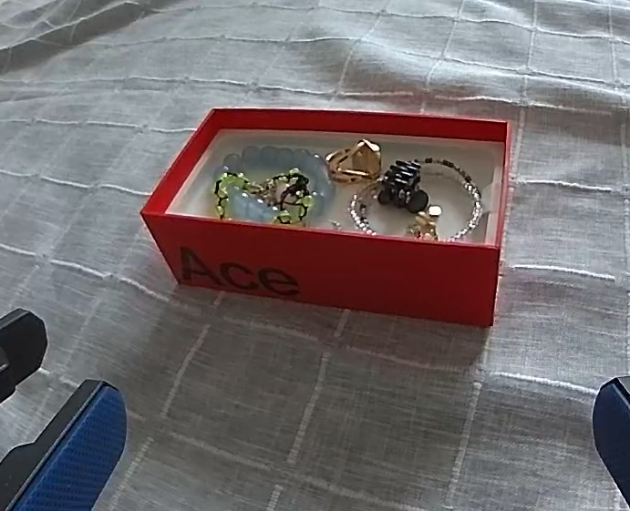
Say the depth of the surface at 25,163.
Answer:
43.6 cm.
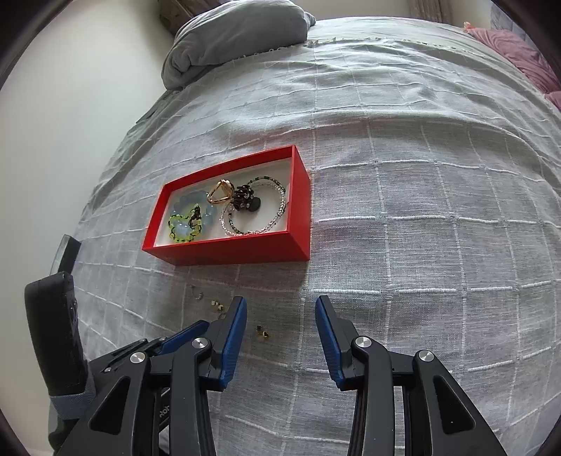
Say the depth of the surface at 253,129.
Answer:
29.5 cm.
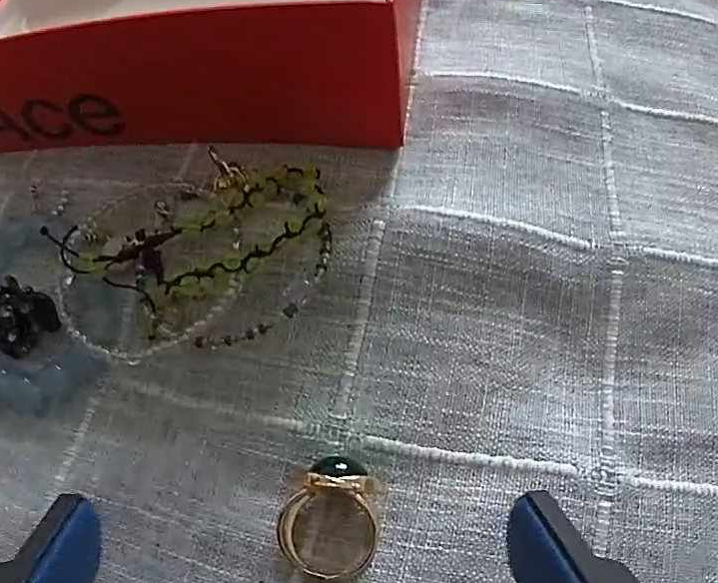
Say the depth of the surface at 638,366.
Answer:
15.9 cm.
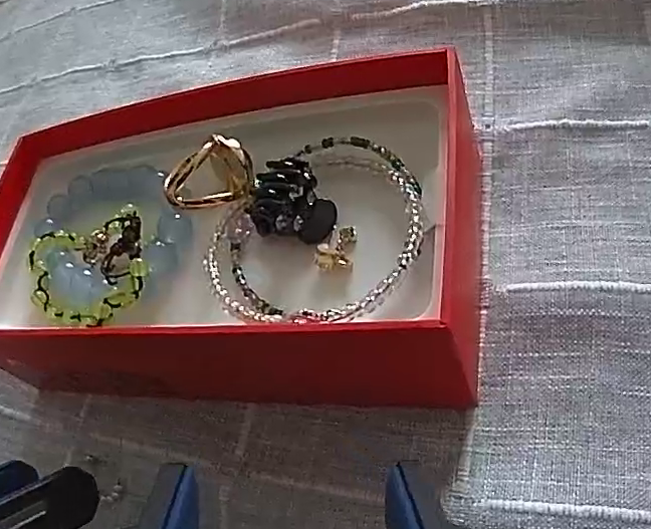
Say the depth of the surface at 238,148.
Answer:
18.7 cm.
